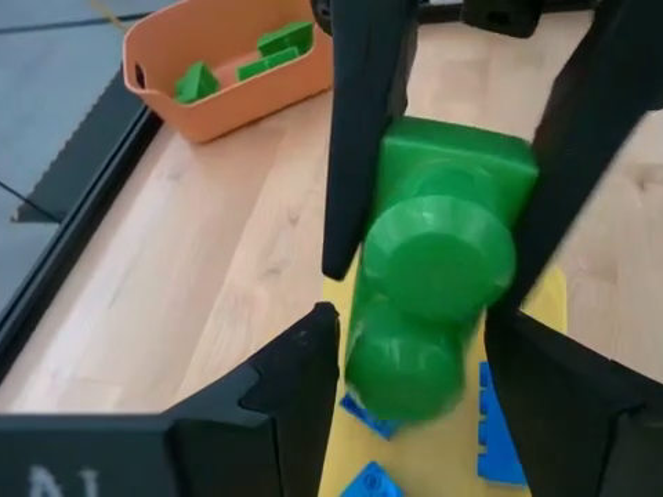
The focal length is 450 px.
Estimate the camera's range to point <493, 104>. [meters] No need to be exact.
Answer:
0.38 m from the camera.
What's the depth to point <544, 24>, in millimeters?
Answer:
Around 421 mm.
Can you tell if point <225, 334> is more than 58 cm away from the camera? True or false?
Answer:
False.
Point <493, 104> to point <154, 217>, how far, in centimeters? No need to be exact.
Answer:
That's roughly 32 cm.
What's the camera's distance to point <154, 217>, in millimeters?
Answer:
Point <154, 217> sits about 426 mm away.
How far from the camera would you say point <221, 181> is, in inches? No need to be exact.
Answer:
17 in or so.
